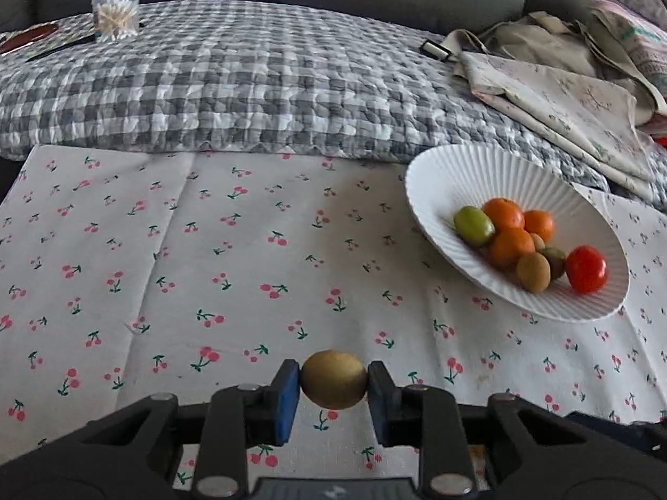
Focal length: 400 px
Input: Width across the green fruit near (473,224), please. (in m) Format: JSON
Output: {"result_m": 0.032}
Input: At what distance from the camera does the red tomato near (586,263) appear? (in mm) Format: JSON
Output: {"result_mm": 255}
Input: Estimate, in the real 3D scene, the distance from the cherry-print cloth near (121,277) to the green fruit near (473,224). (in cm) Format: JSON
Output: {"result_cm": 25.9}
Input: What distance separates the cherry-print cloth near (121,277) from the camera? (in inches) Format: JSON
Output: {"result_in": 9.8}
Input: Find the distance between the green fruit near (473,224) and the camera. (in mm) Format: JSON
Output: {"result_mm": 285}
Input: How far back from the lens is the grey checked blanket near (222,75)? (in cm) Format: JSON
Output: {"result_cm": 34.9}
